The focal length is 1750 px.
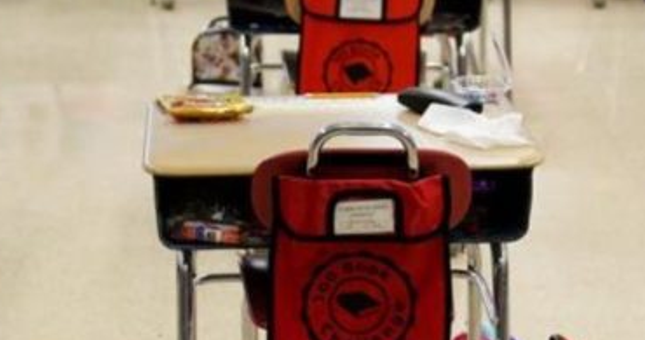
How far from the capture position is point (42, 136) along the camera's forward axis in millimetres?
6149

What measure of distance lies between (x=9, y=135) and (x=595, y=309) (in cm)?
247

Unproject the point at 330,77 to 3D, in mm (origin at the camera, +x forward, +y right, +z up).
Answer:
(4864, 22, 256)

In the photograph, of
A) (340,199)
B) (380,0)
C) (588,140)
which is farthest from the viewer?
(588,140)

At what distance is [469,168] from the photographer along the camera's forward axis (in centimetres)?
316

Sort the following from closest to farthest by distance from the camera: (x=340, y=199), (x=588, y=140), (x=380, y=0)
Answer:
(x=340, y=199)
(x=380, y=0)
(x=588, y=140)

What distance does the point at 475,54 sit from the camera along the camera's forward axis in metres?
6.24

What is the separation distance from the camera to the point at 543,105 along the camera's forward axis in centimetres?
656

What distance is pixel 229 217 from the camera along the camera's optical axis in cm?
333

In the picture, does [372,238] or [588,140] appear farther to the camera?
[588,140]

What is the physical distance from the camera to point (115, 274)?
15.8 ft

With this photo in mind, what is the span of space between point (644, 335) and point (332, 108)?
46.8 inches

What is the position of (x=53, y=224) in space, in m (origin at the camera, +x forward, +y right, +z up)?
(5.24, -0.81, -0.16)

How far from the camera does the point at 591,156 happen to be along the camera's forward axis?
5.92 metres

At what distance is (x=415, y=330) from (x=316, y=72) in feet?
5.87

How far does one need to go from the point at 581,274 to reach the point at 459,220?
181cm

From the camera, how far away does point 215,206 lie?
11.0ft

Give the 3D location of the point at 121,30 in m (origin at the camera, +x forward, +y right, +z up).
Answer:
(7.73, -0.89, 0.61)

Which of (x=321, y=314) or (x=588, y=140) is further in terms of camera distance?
(x=588, y=140)

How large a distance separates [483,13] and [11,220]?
1553 millimetres

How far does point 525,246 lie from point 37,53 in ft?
9.82

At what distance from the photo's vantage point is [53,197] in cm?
549

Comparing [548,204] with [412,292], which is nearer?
[412,292]
